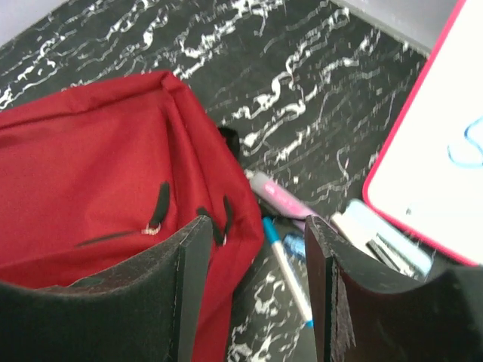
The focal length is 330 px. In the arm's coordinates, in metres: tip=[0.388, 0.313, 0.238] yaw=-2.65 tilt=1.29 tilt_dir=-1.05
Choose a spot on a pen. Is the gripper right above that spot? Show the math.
Pen: at (272, 235)
Going straight down, the gripper lands at: (285, 282)
Offset right in the image ~ -0.013 m
Offset up in the image ~ 0.049 m
Image right, in the arm's axes = (cos(yaw), sin(yaw)) = (cos(-2.65), sin(-2.65)) = (-0.882, -0.472)
Image up, in the arm's axes = (-sin(yaw), cos(yaw)) = (0.472, -0.882)
Move = offset right * image right + offset up * image up = -0.013 * (-0.882, -0.472) + 0.049 * (0.472, -0.882) = (0.035, -0.037) m
New position = tip + move = (0.388, 0.313) + (0.035, -0.037) = (0.423, 0.276) m
Length of the move = sqrt(0.035**2 + (-0.037)**2) = 0.051 m
Lined up (within 0.02 m)? 0.051 >= 0.02, so no
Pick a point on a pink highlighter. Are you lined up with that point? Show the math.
Pink highlighter: at (283, 201)
Going straight down, the gripper lands at: (285, 282)
Offset right in the image ~ 0.001 m
Offset up in the image ~ 0.086 m
Image right, in the arm's axes = (cos(yaw), sin(yaw)) = (cos(-2.65), sin(-2.65)) = (-0.882, -0.472)
Image up, in the arm's axes = (-sin(yaw), cos(yaw)) = (0.472, -0.882)
Move = offset right * image right + offset up * image up = 0.001 * (-0.882, -0.472) + 0.086 * (0.472, -0.882) = (0.040, -0.076) m
New position = tip + move = (0.388, 0.313) + (0.040, -0.076) = (0.428, 0.237) m
Length of the move = sqrt(0.040**2 + (-0.076)**2) = 0.086 m
Lined up (within 0.02 m)? 0.086 >= 0.02, so no
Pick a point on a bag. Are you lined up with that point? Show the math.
Bag: at (90, 170)
Going straight down, the gripper lands at: (285, 282)
Offset right in the image ~ -0.190 m
Offset up in the image ~ 0.104 m
Image right, in the arm's axes = (cos(yaw), sin(yaw)) = (cos(-2.65), sin(-2.65)) = (-0.882, -0.472)
Image up, in the arm's axes = (-sin(yaw), cos(yaw)) = (0.472, -0.882)
Move = offset right * image right + offset up * image up = -0.190 * (-0.882, -0.472) + 0.104 * (0.472, -0.882) = (0.217, -0.002) m
New position = tip + move = (0.388, 0.313) + (0.217, -0.002) = (0.605, 0.311) m
Length of the move = sqrt(0.217**2 + (-0.002)**2) = 0.217 m
Lined up (within 0.02 m)? 0.217 >= 0.02, so no
